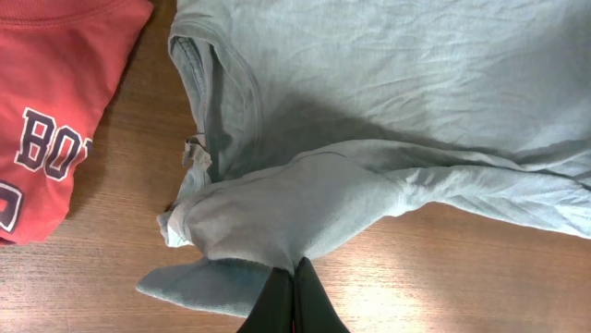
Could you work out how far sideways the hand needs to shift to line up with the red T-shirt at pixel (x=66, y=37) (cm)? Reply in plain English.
The side offset from the fingertips to the red T-shirt at pixel (x=66, y=37) works out to 17 cm to the left.
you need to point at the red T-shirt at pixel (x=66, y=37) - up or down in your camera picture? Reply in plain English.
Seen from the hand camera, aiming at the red T-shirt at pixel (x=66, y=37) calls for a shift up.
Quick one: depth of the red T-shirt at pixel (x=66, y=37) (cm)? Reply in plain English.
The picture puts the red T-shirt at pixel (x=66, y=37) at a depth of 22 cm.
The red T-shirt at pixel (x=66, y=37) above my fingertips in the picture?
Yes.
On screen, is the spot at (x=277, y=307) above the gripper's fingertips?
No.
